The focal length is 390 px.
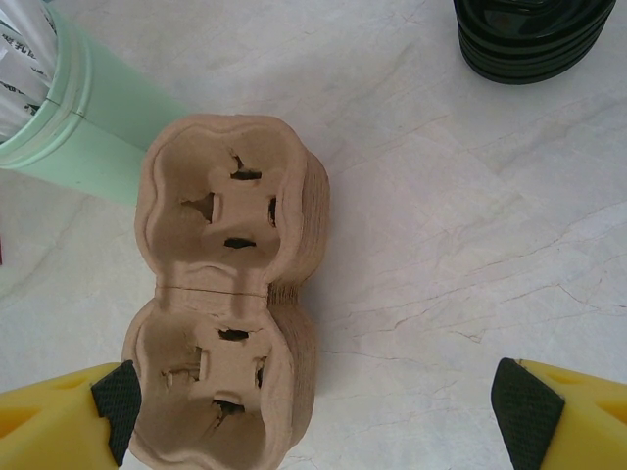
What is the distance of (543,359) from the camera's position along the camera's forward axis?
0.252 metres

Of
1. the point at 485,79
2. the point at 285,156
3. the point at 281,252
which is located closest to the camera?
the point at 281,252

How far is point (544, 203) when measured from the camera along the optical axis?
0.266m

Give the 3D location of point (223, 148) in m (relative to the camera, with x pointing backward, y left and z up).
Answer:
(-0.241, 0.053, 0.055)

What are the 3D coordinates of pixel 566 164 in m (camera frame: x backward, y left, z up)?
(-0.265, -0.179, 0.050)

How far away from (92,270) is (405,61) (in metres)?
0.351

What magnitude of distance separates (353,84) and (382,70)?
1.04 inches

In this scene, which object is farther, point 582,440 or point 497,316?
point 497,316

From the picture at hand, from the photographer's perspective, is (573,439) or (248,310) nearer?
(573,439)

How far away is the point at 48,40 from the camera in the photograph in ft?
0.679

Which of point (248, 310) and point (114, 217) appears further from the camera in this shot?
point (114, 217)

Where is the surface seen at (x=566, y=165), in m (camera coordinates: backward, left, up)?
(-0.265, -0.179, 0.049)

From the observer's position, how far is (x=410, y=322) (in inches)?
11.06

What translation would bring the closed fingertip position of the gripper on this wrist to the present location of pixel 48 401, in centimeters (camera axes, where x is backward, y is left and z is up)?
(2.2, 5.0, 0.4)

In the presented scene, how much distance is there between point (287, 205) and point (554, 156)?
7.74 inches

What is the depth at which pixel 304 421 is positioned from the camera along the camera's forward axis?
232mm

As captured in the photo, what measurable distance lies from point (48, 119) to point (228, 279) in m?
0.137

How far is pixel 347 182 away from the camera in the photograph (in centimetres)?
31.3

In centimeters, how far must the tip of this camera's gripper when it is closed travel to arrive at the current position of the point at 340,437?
22.4

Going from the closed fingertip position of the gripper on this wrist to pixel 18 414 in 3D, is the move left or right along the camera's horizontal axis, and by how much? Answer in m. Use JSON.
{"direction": "left", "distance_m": 0.055}

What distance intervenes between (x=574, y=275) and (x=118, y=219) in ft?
1.283

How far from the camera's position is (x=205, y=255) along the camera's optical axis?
0.814 ft

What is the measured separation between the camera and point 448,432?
26.3 cm

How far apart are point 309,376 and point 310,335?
0.025 metres

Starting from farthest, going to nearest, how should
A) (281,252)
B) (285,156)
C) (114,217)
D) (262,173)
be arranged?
1. (114,217)
2. (262,173)
3. (285,156)
4. (281,252)

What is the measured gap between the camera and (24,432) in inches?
2.44

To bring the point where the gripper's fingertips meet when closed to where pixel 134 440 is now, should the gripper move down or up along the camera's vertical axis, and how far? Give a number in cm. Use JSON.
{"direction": "down", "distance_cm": 8.4}
